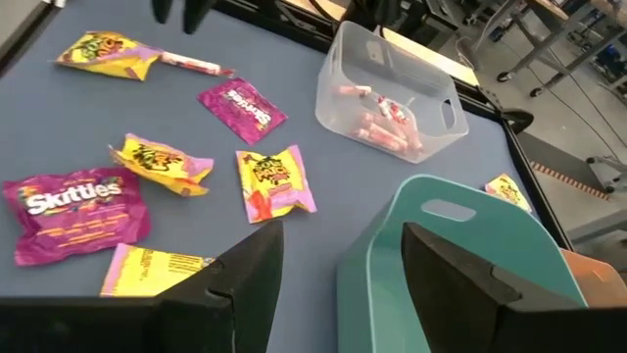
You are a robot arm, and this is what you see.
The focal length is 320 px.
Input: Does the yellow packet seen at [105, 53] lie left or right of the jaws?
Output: Hmm, left.
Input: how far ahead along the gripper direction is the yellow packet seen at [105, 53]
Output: Roughly 23.8 cm ahead of the tips.
